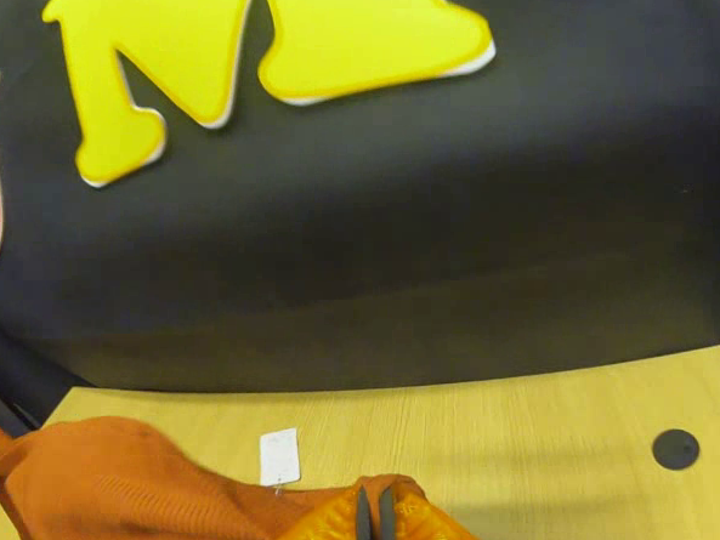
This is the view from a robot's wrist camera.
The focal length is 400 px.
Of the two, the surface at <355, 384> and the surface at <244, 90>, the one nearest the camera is the surface at <244, 90>.
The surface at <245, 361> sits 42.7 cm from the camera.
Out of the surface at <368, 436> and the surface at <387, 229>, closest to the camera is the surface at <387, 229>.
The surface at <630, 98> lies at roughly 20.3 cm from the camera.
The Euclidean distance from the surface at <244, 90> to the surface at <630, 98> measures 27.1 cm.
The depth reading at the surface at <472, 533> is 24.8 cm.
